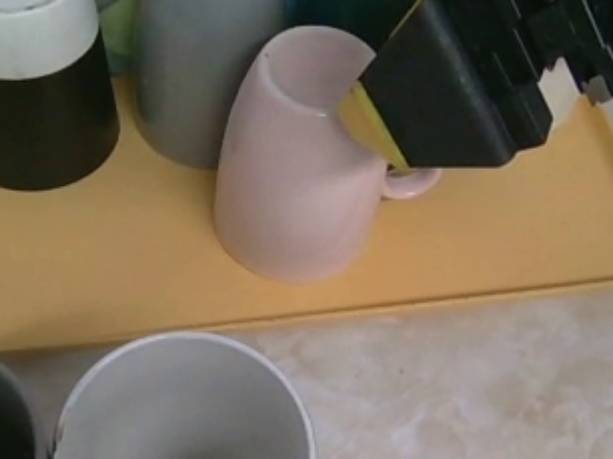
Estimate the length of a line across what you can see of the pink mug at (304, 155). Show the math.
Physical span ≈ 9.1 cm
Edge pixels: (240, 86), (369, 226)
Apparent span = √((369 - 240)² + (226 - 86)²) = 190 px
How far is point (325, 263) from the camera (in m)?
0.389
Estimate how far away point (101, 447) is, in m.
0.276
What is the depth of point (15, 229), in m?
0.393
